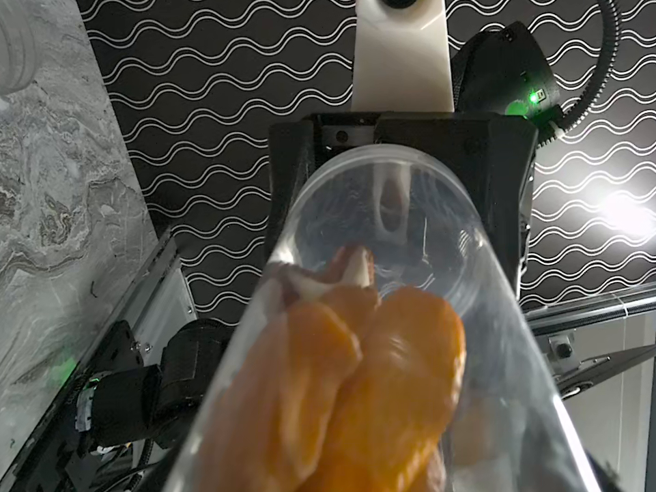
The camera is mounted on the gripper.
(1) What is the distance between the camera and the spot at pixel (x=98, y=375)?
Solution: 51.6 cm
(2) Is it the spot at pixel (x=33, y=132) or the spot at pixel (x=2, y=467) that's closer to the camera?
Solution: the spot at pixel (x=2, y=467)
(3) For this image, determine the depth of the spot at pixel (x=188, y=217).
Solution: 73.1 cm
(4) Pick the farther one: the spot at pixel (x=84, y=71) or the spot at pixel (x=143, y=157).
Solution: the spot at pixel (x=143, y=157)
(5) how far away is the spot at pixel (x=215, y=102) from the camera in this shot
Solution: 65.6 cm
